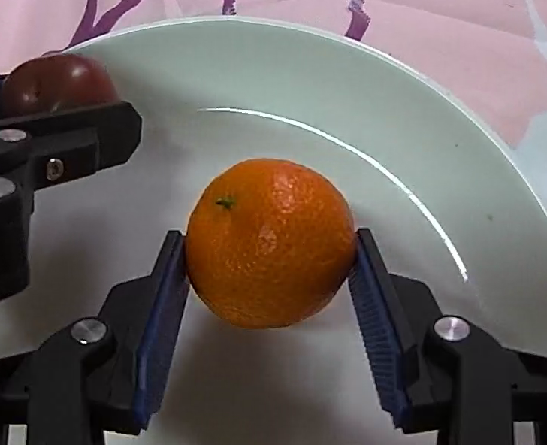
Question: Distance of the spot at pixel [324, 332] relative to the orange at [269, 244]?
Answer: It comes to 5.6cm.

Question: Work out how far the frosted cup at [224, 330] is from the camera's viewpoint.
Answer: This photo doesn't show any frosted cup.

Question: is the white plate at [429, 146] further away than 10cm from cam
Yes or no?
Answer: Yes.

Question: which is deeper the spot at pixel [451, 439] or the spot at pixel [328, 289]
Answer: The more distant is the spot at pixel [328, 289].

